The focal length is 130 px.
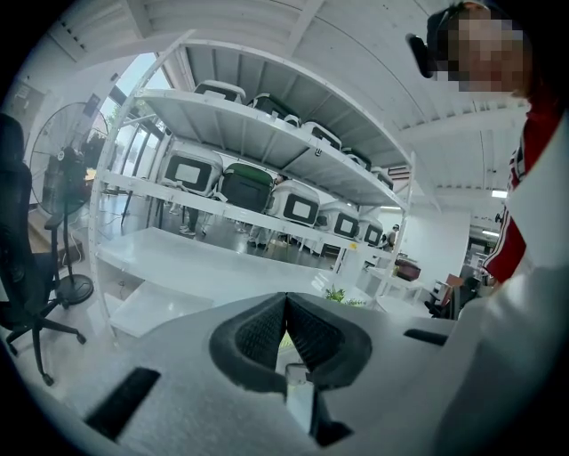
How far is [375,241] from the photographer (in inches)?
40.48

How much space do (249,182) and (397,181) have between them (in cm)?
460.2

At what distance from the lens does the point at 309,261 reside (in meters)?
3.25

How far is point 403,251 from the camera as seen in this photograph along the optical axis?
3601 mm

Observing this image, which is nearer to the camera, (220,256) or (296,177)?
(220,256)

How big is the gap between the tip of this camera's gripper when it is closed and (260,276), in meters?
0.78

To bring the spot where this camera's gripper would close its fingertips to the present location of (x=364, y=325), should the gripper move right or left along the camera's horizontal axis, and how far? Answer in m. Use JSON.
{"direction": "right", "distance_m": 0.036}

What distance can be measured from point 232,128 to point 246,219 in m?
0.55

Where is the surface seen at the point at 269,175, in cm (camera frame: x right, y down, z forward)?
(-8.3, -29.8, 75.9)

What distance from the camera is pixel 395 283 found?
1190 millimetres

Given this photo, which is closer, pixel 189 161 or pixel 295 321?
pixel 295 321

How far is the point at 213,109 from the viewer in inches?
17.04

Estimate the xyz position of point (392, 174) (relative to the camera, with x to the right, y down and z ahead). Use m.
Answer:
(3.474, -1.672, 3.426)

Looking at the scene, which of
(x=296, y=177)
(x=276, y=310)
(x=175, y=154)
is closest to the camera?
(x=276, y=310)

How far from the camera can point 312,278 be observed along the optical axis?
1068 mm

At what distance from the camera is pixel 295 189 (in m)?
0.76

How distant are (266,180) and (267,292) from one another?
2.038 feet

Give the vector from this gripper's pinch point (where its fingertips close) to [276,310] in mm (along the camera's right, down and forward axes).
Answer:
(-14, 10, -20)

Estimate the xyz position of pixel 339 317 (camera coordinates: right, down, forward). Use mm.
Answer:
(33, 54, 67)

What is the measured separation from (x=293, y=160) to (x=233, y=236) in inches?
103.52

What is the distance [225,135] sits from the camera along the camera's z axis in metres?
0.73

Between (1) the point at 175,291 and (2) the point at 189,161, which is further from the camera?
(2) the point at 189,161

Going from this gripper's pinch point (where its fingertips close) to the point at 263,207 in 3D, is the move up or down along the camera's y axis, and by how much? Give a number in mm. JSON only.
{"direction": "up", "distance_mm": 159}

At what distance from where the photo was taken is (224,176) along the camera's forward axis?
0.65m

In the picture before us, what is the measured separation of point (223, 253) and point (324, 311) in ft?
3.42

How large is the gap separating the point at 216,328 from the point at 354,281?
5.766ft

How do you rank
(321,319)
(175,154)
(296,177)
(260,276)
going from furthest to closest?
(296,177)
(260,276)
(175,154)
(321,319)
